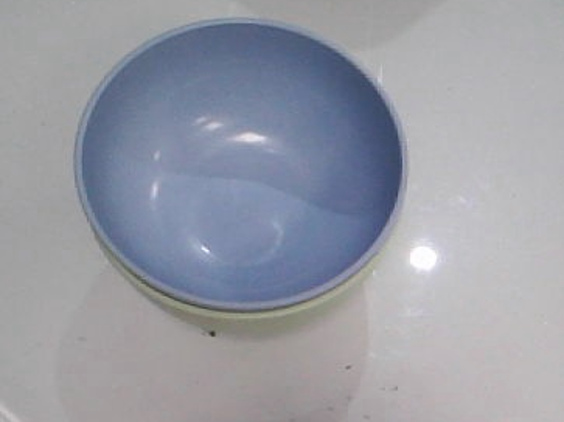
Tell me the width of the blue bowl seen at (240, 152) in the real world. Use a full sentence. From the image, the width of the blue bowl seen at (240, 152) is estimated at 134 mm.
